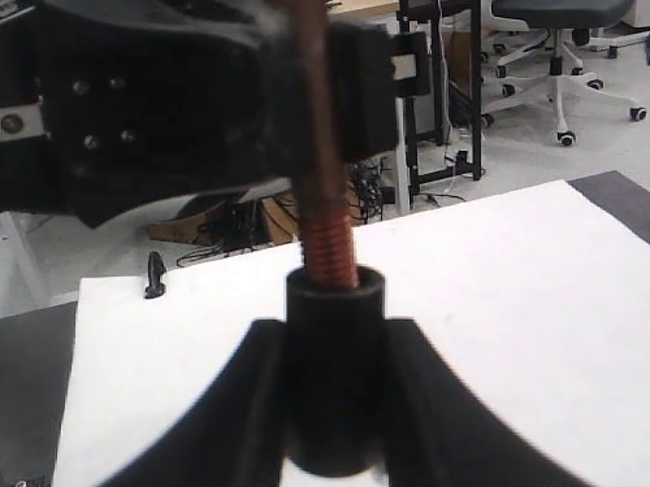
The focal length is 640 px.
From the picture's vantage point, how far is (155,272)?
0.748 meters

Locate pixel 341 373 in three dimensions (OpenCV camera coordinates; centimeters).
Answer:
(0.3, 2.1, 10.8)

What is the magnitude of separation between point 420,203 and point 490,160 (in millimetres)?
389

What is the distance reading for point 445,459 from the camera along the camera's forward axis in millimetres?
76

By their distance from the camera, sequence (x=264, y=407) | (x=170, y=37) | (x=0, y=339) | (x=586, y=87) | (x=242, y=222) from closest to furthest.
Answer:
(x=264, y=407) → (x=170, y=37) → (x=0, y=339) → (x=242, y=222) → (x=586, y=87)

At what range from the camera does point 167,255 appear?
209.5 cm

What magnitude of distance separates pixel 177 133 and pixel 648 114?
2755 mm

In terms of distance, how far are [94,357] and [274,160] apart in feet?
1.967

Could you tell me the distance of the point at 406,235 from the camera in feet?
2.479

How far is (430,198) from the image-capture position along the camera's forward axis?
219.5 centimetres

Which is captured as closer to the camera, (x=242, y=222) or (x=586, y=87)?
(x=242, y=222)

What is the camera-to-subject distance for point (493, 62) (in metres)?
3.017

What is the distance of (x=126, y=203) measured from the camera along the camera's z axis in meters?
0.140

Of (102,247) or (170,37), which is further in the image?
(102,247)

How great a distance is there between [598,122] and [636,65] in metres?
0.696

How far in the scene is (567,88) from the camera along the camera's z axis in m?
2.643

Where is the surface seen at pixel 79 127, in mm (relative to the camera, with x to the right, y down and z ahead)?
(-54, -26, 141)
